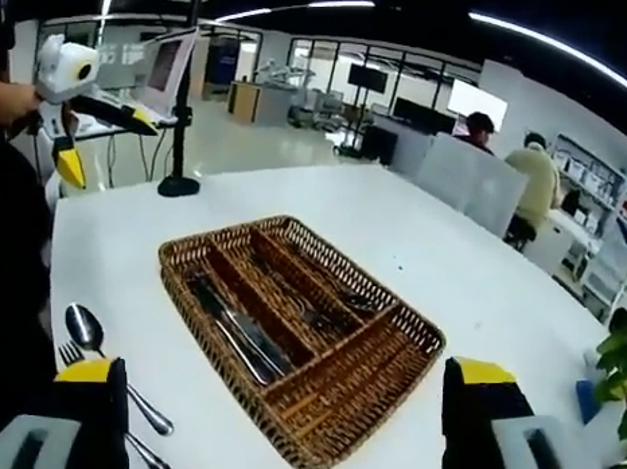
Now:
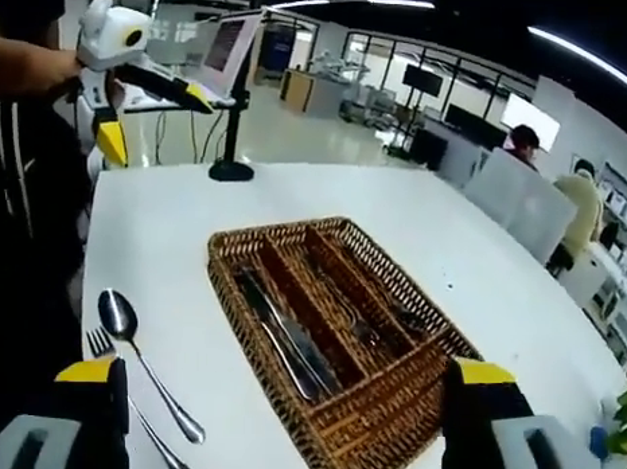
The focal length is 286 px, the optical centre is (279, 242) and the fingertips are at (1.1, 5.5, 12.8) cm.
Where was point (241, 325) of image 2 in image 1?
[195, 324]
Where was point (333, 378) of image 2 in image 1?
[287, 362]
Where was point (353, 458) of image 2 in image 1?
[318, 436]
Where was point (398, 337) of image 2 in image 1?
[347, 318]
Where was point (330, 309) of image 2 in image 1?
[279, 301]
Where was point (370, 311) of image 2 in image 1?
[317, 297]
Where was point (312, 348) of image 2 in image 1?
[264, 337]
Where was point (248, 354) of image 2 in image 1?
[204, 348]
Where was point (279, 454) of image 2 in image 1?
[244, 439]
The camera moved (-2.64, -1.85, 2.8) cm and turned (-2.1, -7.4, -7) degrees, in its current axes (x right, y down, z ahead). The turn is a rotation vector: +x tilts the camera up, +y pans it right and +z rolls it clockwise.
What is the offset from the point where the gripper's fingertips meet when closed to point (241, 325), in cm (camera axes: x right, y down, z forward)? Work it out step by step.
Match in image 1: (195, 324)
Lens distortion: small
Corrected for the turn = (195, 324) rotated by (2.1, 7.4, 7) degrees = (226, 302)
Shift in y = 302 - 325 = -23 px
Pixels from centre = 302 - 242 = 60 px
Depth = (focal length · move down - pixels from centre · move ahead) / shift = (286 · (-1.85) - 60 · 2.8) / (-23) = (-529.1 - 168) / (-23) = -697.1 / (-23) = 30.3 cm
Right of the camera ≈ -4.2 cm
Down from the camera ≈ 9.3 cm
From the fingertips = (right, down, depth) - fingertips = (-4.2, 9.3, 30.3) - (1.1, 5.5, 12.8) = (-5.3, 3.8, 17.5) cm
Would the fingertips close on that exact spot? no
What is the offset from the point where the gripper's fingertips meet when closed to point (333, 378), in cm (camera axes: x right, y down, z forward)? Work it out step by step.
Match in image 1: (287, 362)
Lens distortion: too large to triangulate
Estimated depth ≈ 28.6 cm
Right of the camera ≈ 5.9 cm
Down from the camera ≈ 15.1 cm
From the fingertips = (right, down, depth) - fingertips = (5.9, 15.1, 28.6) - (1.1, 5.5, 12.8) = (4.8, 9.6, 15.8) cm
Would the fingertips close on that exact spot? no
